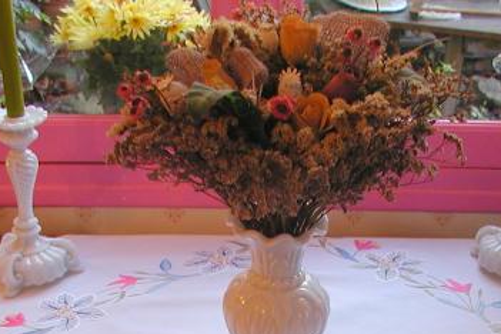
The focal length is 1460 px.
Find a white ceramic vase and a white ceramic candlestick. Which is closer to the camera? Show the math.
White ceramic vase: pixel (276, 314), depth ≈ 155.6 cm
White ceramic candlestick: pixel (26, 230), depth ≈ 185.1 cm
Depths: 155.6 < 185.1
Closer: white ceramic vase
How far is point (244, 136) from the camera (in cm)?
141.2
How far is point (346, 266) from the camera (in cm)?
193.9
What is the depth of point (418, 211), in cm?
209.8
